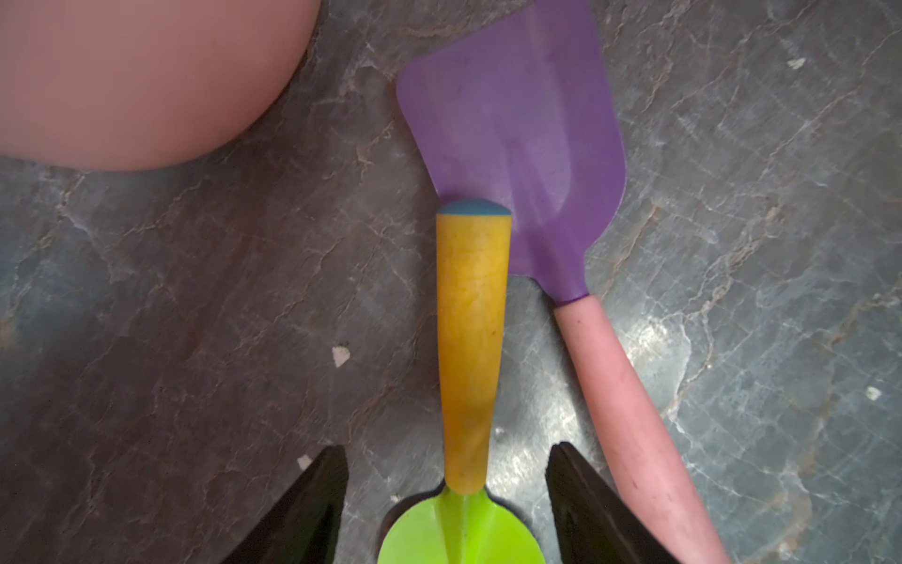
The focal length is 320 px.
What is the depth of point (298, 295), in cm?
14.3
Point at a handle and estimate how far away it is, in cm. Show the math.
Pixel: (656, 486)
Opposite edges: (604, 453), (663, 425)
Apparent size = √((663 − 604)² + (453 − 425)²) = 65 px
Actual size ≈ 2.2 cm
Distance from the camera = focal length × actual size / apparent size = 320 × 2.2 / 65 = 10.8 cm
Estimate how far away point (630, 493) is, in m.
0.11
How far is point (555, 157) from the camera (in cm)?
12.3
